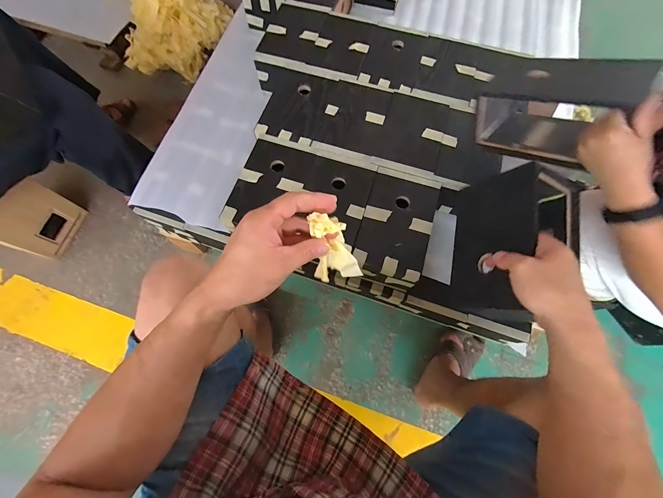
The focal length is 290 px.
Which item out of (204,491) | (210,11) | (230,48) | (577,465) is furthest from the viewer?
(210,11)

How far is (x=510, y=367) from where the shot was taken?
0.824m

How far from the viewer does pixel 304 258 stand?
315 mm

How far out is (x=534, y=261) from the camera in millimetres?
344

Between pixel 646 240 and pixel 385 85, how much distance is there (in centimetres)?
57.6

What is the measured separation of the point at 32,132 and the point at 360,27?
2.585ft

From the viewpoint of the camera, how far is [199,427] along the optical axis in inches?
13.92

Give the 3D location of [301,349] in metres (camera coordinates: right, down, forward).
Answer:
(-0.086, 0.289, 0.838)

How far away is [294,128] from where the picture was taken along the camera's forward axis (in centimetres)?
65.0

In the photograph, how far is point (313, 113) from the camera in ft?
2.185

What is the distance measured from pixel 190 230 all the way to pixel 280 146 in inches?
12.08

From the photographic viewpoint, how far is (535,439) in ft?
1.040

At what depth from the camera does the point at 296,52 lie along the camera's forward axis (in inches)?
29.44

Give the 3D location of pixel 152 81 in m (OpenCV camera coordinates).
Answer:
(-0.772, -0.722, 1.257)

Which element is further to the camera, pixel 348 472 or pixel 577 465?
pixel 348 472

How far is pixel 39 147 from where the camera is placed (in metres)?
0.626

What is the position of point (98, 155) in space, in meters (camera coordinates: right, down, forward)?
(-0.614, -0.248, 0.770)

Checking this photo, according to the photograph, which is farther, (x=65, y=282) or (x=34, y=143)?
(x=65, y=282)

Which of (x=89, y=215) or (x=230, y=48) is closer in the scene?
(x=230, y=48)

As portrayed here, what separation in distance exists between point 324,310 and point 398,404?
331 mm

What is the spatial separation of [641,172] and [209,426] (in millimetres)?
647

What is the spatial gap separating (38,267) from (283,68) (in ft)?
3.223

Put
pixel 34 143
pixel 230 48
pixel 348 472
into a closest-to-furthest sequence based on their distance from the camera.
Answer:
pixel 348 472
pixel 34 143
pixel 230 48
